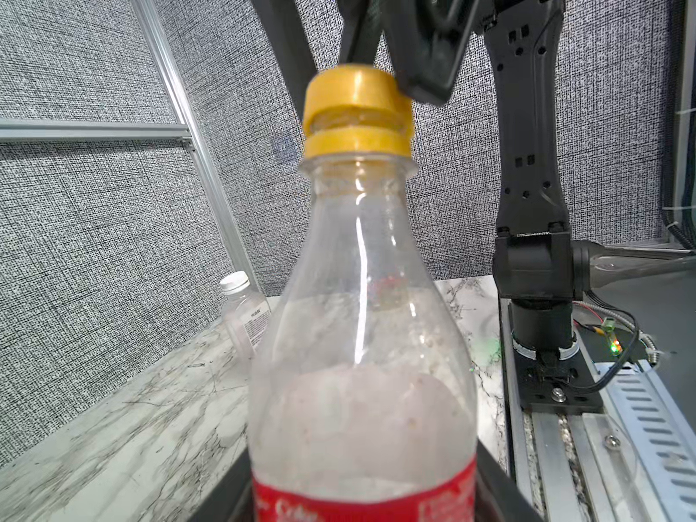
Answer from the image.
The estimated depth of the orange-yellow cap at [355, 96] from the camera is 0.064 metres.
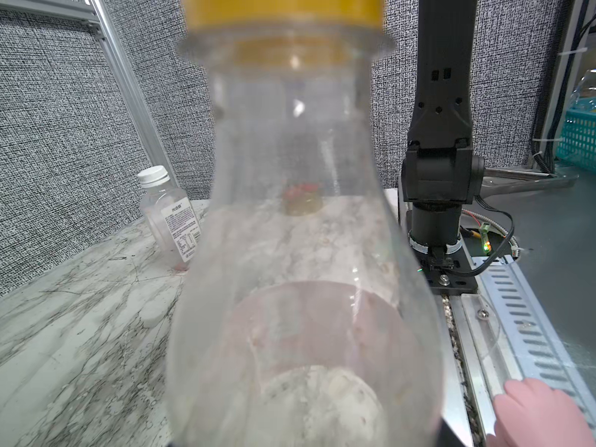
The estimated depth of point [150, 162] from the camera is 0.770 metres.
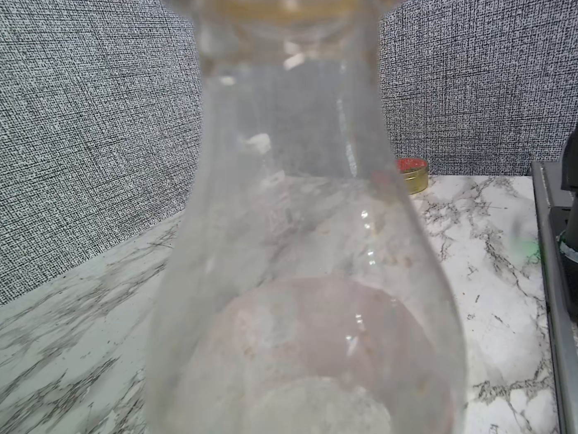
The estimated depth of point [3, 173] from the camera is 0.510 metres.
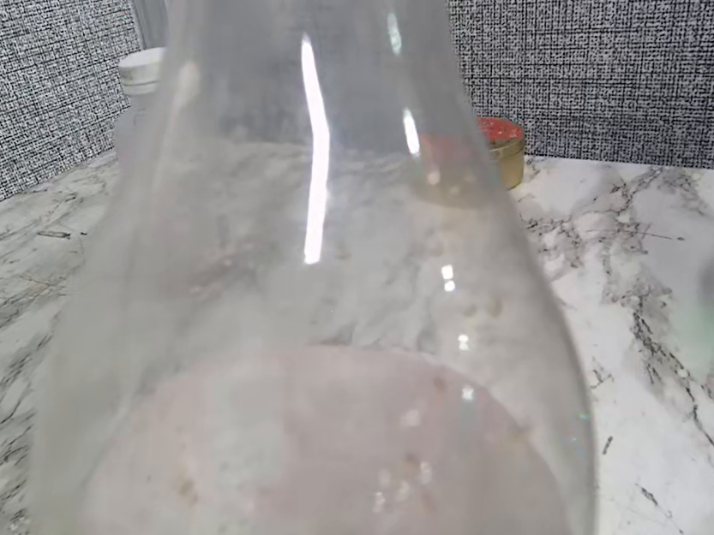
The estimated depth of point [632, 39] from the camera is 0.549 metres.
